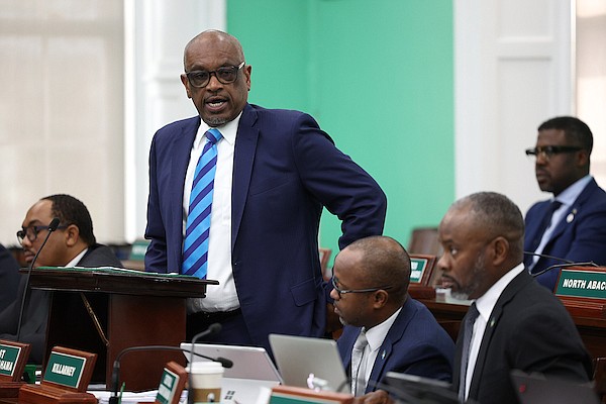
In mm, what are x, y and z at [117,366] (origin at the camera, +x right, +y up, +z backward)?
(-452, -400, -5531)

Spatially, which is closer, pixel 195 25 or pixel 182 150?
pixel 182 150

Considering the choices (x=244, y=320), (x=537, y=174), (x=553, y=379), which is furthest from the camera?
(x=537, y=174)

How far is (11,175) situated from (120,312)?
817cm

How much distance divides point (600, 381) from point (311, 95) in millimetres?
9732

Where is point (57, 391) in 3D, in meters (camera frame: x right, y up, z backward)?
(-0.62, -0.48, -5.75)

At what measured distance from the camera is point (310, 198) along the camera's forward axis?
6798mm

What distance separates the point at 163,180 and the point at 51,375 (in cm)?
113

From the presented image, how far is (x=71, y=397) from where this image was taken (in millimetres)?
5573

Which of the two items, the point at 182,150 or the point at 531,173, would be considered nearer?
the point at 182,150

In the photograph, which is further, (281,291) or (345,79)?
(345,79)

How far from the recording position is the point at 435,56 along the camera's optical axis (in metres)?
14.0

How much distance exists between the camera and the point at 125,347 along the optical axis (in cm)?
611

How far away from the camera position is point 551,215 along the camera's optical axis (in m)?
9.83

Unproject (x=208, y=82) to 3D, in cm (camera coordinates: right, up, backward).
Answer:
(-28, 35, -661)

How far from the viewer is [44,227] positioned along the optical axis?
8.73 m

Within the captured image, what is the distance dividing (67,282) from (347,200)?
3.21 ft

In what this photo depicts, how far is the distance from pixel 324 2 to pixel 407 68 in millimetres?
1062

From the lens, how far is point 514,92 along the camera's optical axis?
12.3 meters

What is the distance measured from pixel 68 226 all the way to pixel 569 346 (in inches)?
164

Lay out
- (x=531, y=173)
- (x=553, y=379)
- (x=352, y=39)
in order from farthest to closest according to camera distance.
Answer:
(x=352, y=39)
(x=531, y=173)
(x=553, y=379)

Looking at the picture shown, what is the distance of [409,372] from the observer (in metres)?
5.86

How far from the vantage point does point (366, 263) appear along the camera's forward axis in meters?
5.99
